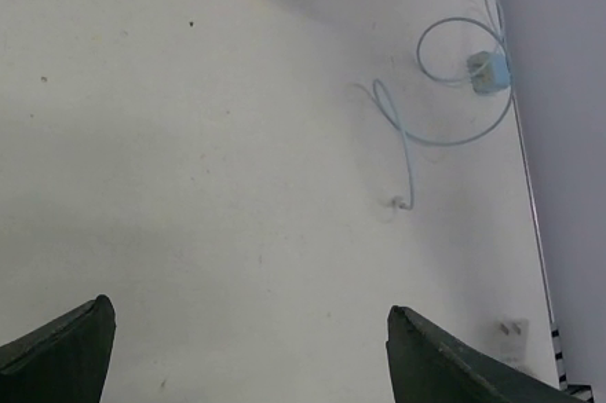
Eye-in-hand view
the plug - width - 0.046 meters
